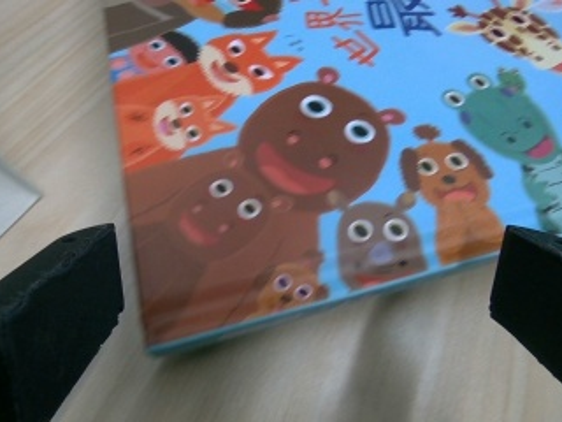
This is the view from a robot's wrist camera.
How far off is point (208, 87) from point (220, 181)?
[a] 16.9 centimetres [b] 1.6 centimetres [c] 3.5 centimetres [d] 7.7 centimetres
[c]

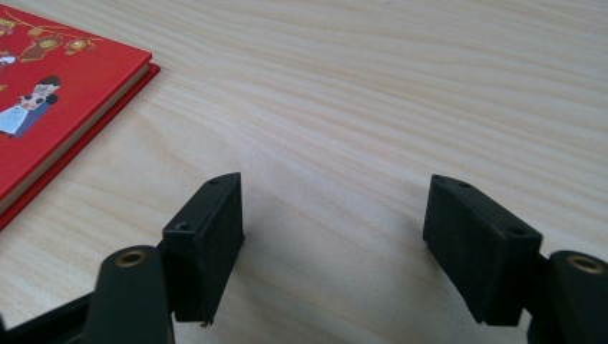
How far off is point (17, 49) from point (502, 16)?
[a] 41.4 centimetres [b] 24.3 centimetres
[b]

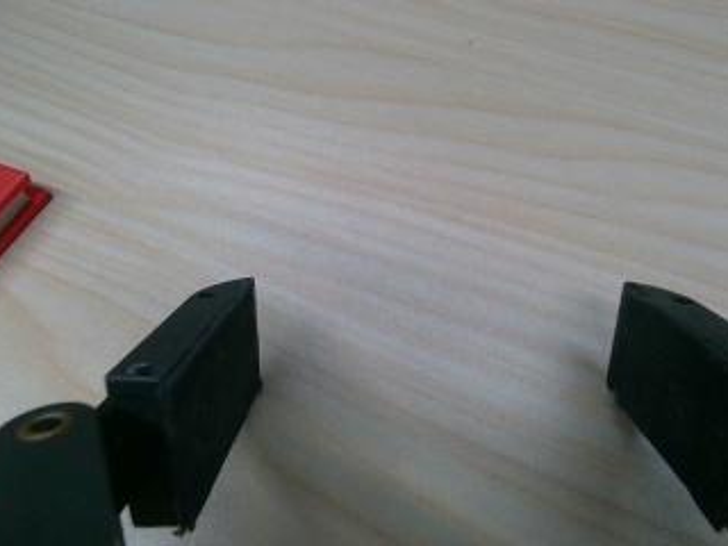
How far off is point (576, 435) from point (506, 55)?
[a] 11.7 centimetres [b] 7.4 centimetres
[a]

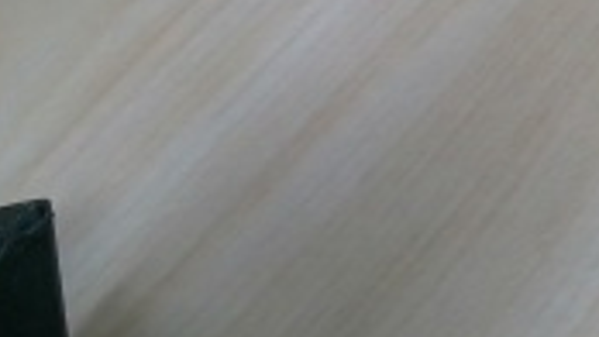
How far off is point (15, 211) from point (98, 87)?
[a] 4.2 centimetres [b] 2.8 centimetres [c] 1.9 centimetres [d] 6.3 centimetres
[a]

